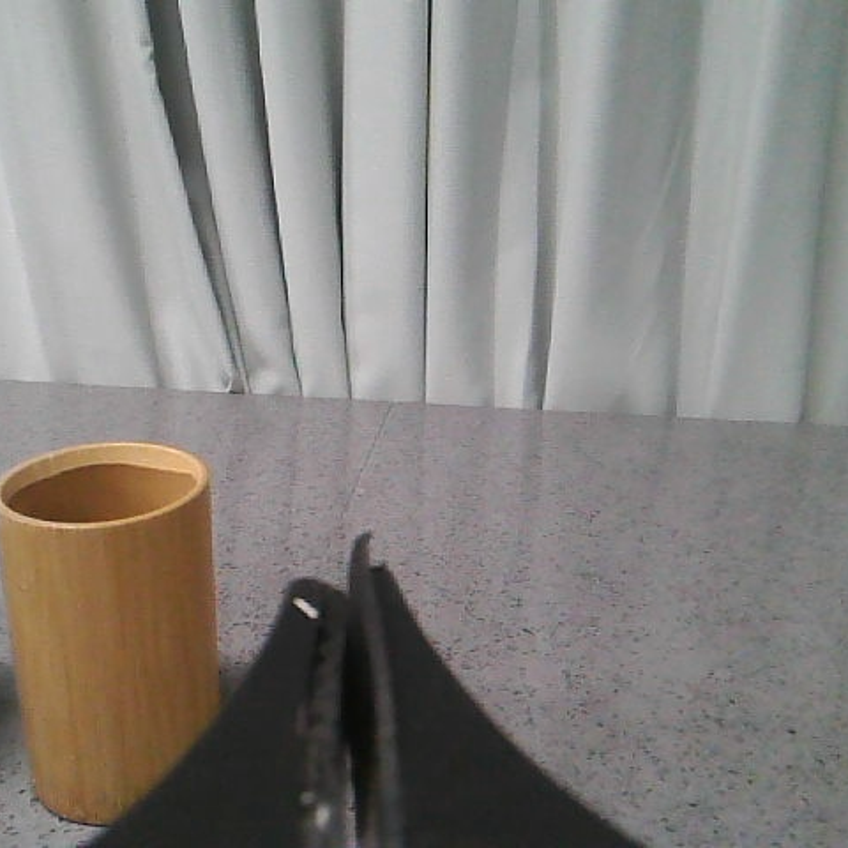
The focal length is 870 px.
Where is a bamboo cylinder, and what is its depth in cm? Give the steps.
Pixel: (103, 525)
Opposite edges: (13, 645), (215, 617)
Size in the image = sqrt((215 - 13)^2 + (645 - 617)^2) = 204 px
Physical size ≈ 7.6 cm
Distance = focal length * physical size / size in the image = 870 * 7.6 / 204 = 32.4 cm
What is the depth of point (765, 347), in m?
0.738
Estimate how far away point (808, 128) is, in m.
0.677
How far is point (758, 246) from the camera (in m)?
0.711
